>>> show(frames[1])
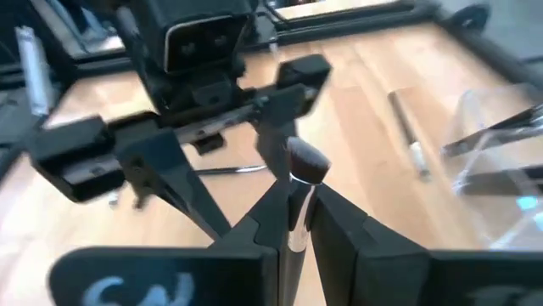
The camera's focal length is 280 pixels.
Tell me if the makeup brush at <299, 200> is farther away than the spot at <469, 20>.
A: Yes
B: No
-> B
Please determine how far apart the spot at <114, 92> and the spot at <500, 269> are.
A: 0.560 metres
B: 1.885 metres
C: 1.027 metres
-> A
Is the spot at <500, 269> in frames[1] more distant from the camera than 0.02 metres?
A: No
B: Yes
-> B
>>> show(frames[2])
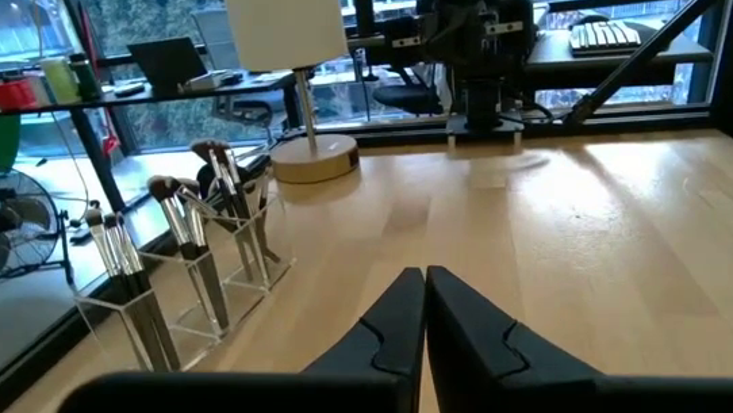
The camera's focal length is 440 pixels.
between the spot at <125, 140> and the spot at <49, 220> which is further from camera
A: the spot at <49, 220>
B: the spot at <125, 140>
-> B
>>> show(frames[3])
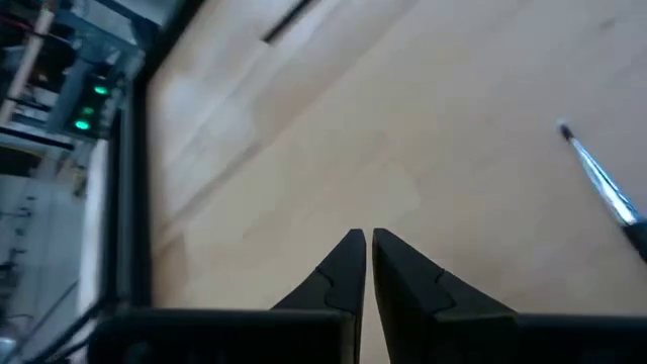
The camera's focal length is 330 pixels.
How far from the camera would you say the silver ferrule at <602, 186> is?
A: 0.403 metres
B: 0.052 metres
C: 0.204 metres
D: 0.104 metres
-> D
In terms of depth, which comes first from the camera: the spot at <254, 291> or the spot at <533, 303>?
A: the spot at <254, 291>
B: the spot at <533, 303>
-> B
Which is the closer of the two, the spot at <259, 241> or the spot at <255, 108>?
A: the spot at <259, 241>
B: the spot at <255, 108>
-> A
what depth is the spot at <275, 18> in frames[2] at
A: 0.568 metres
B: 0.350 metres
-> A
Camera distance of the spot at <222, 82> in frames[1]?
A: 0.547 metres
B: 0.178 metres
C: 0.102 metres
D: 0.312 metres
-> B
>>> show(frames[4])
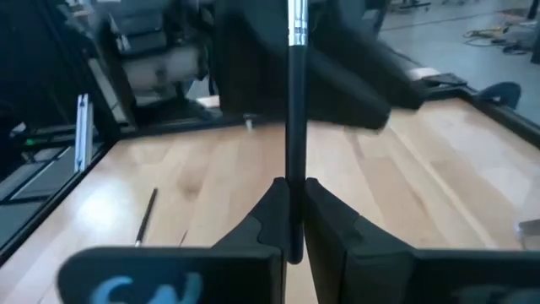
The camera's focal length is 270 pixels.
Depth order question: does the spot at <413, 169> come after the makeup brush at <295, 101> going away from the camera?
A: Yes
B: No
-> A
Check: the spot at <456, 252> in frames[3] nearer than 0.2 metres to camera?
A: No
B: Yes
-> B
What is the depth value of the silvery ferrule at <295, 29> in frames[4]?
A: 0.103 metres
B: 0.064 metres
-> A
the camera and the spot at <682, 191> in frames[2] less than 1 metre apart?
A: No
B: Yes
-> B
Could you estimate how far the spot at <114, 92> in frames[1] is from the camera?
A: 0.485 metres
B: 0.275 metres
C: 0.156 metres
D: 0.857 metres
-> A
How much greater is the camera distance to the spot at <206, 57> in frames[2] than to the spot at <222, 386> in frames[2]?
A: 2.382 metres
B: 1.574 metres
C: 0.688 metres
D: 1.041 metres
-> A
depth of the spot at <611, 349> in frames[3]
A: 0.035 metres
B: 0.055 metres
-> A
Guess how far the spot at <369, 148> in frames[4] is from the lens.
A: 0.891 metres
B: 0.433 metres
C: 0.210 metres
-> B
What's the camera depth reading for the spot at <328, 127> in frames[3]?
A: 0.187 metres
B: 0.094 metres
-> A
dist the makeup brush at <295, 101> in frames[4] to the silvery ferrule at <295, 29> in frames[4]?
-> 0.027 metres
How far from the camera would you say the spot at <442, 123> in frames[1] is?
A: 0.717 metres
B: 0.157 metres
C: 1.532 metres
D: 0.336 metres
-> D
